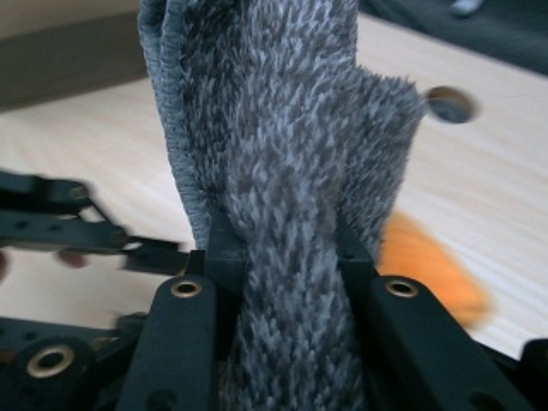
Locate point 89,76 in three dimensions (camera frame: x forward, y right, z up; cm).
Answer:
(36.9, -19.1, 13.4)

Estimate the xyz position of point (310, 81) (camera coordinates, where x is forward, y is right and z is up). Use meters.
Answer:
(0.081, 0.008, 0.027)

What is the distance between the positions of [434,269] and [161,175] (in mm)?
226

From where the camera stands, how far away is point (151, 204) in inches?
11.69

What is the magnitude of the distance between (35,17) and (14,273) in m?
0.329

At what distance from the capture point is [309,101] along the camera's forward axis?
80 millimetres

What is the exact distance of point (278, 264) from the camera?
75 millimetres

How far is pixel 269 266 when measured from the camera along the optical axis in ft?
0.247

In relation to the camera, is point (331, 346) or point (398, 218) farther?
point (398, 218)

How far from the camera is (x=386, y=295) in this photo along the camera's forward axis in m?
0.072

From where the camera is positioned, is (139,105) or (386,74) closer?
(139,105)

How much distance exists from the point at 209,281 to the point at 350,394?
0.110ft

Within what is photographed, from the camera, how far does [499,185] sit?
0.322 meters

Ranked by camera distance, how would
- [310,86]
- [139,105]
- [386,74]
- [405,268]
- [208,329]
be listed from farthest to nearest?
[386,74]
[139,105]
[405,268]
[310,86]
[208,329]

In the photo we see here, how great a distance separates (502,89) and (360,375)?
1.306 ft

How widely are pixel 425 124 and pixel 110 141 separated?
0.949ft

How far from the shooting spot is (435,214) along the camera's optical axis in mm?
304

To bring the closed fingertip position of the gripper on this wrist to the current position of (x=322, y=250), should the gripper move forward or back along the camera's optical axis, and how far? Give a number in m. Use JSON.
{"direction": "back", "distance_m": 0.037}

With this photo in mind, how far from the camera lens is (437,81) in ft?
1.258

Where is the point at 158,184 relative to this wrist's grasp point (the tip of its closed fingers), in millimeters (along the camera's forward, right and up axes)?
(195, -96, 25)

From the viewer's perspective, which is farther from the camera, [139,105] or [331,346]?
[139,105]

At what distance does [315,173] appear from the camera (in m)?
0.078

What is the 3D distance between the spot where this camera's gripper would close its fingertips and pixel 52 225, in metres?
0.080

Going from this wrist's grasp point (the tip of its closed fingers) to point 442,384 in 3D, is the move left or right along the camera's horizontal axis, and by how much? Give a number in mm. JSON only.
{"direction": "right", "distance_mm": 24}

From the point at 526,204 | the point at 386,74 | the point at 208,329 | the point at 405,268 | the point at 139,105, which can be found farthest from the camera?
the point at 386,74

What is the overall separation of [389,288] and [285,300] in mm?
21

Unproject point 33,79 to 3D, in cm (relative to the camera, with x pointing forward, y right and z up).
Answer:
(36.4, -25.0, 13.1)
